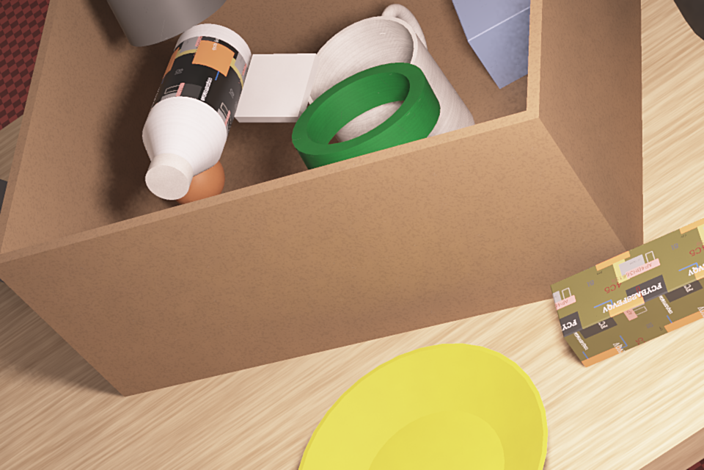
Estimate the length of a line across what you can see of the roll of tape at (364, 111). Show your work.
Actual span ≈ 10.0 cm
Endpoints: (292, 131), (433, 93)
Span in pixels = sqrt((433 - 292)^2 + (131 - 93)^2) = 146 px
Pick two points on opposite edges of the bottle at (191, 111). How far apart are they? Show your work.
Actual span ≈ 5.5 cm
Endpoints: (155, 99), (230, 125)
Span in pixels = sqrt((230 - 155)^2 + (125 - 99)^2) = 79 px
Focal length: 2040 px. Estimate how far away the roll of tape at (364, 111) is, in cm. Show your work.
Distance from the camera = focal length * actual span / span in pixels = 2040 * 10.0 / 146 = 139.7 cm
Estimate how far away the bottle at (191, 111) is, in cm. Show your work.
Distance from the camera = focal length * actual span / span in pixels = 2040 * 5.5 / 79 = 142.0 cm
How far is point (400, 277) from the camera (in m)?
1.335
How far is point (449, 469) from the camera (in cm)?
129.3
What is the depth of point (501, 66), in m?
1.460
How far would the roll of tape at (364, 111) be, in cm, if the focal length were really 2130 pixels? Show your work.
Distance from the camera = focal length * actual span / span in pixels = 2130 * 10.0 / 146 = 145.9 cm
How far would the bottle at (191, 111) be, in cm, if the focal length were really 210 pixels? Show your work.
Distance from the camera = focal length * actual span / span in pixels = 210 * 5.5 / 79 = 14.6 cm
